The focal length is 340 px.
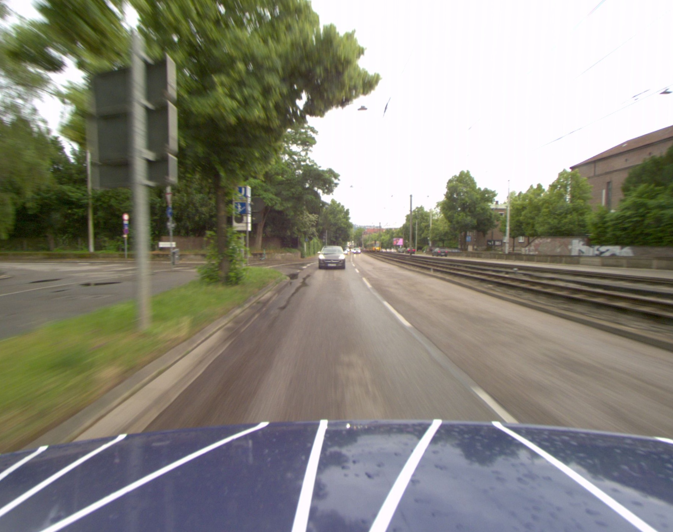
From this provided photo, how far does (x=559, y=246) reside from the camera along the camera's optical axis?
3403cm

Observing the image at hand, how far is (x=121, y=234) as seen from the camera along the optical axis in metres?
30.9

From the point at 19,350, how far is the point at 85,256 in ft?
91.0

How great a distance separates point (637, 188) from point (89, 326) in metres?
34.1

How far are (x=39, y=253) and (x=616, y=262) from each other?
45.0 meters

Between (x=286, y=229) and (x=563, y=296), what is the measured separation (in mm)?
32613

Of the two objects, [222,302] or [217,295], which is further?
[217,295]

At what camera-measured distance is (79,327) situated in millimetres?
5838

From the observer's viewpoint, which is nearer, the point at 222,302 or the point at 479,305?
the point at 222,302

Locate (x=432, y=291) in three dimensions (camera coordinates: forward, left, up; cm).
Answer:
(1231, -343, -90)

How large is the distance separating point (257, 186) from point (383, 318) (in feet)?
75.6

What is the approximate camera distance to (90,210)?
1082 inches

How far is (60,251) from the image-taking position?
27.6 meters

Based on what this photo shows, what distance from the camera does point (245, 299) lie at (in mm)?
8779

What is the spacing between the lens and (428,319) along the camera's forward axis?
8067mm

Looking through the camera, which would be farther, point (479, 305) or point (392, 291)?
point (392, 291)

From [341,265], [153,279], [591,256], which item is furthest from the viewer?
[591,256]

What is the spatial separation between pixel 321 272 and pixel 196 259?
1481 cm

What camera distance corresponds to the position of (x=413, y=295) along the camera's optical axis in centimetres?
1160

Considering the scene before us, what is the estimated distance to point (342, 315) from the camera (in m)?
8.64

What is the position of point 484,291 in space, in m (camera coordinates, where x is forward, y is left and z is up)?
(11.50, -4.90, -0.82)

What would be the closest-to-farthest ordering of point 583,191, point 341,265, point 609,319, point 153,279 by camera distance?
1. point 609,319
2. point 153,279
3. point 341,265
4. point 583,191

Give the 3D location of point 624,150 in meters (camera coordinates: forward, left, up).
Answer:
(62.89, -52.52, 21.25)
